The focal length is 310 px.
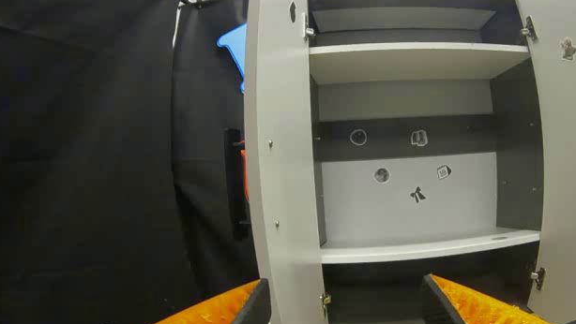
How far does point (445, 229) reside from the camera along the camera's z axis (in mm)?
727

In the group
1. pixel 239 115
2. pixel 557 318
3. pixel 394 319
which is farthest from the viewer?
pixel 239 115

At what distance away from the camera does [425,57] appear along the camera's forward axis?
1.830 ft

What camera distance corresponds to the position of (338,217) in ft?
2.600

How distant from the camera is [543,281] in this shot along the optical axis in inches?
15.47

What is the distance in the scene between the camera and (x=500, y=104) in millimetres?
623

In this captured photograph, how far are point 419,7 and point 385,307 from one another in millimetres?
835

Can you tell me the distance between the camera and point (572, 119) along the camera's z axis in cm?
33.1

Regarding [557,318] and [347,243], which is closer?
[557,318]

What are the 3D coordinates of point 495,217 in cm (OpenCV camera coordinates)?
(57.3, 18.9, 68.3)

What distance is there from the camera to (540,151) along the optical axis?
1.475ft

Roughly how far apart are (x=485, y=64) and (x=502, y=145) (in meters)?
0.253

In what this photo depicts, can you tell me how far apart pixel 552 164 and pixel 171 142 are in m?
1.163

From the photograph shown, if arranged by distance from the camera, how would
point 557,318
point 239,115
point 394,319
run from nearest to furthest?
point 557,318 → point 394,319 → point 239,115

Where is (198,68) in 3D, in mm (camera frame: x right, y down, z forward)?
(-368, -406, 1101)

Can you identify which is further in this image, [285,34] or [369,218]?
[369,218]

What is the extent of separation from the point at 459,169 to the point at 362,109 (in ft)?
1.071

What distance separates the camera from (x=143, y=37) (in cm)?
91.3

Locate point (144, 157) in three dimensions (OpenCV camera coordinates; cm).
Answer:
(-49.4, -1.1, 94.0)

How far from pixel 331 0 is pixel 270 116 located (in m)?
0.432

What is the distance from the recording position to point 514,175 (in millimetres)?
569

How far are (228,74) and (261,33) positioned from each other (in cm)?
87.0

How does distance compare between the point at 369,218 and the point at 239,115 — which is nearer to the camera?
the point at 369,218
